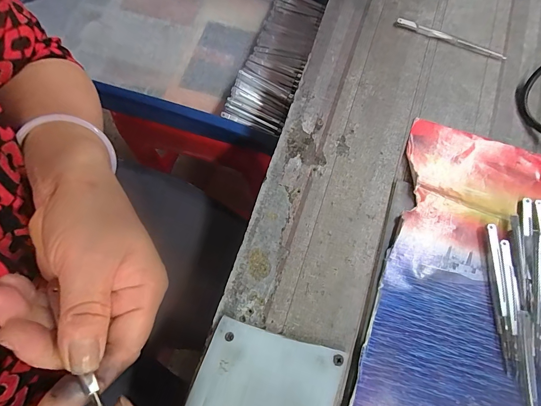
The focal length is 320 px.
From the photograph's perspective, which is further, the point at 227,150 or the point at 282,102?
the point at 227,150

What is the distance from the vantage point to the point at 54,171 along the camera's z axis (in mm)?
215

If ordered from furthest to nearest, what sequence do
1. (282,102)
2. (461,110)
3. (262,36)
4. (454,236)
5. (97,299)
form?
(262,36)
(282,102)
(461,110)
(454,236)
(97,299)

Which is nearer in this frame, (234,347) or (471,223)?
(234,347)

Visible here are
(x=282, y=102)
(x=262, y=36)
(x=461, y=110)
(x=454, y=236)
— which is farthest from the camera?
(x=262, y=36)

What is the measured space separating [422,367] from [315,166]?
172 millimetres

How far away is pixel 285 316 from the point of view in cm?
23.5

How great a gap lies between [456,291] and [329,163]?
0.14m

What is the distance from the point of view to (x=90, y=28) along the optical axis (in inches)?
20.49

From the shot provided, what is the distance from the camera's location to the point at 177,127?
0.46 m

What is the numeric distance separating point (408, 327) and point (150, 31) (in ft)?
1.77

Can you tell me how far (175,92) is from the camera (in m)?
0.49

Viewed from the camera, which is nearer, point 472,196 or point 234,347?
point 234,347

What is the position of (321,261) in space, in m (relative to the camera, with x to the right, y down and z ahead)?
(0.041, 0.045, 0.245)

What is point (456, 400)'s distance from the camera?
8.33 inches

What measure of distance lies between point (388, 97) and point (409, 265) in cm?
15.0

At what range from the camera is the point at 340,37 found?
0.30 metres

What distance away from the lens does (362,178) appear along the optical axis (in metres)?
0.26

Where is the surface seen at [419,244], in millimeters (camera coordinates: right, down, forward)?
(119, 33, 243)

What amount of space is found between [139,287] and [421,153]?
0.779 ft

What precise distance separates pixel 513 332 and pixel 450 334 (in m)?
0.04

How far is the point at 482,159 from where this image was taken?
264 mm

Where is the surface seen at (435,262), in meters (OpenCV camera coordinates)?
(0.130, 0.047, 0.239)
